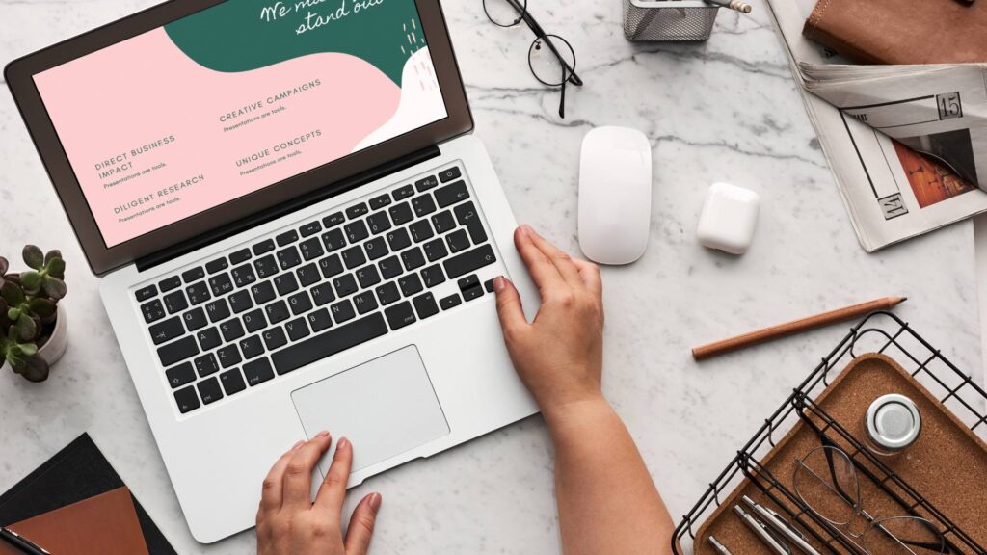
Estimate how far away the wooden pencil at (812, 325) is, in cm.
86.8
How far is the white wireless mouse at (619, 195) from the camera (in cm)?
86.8
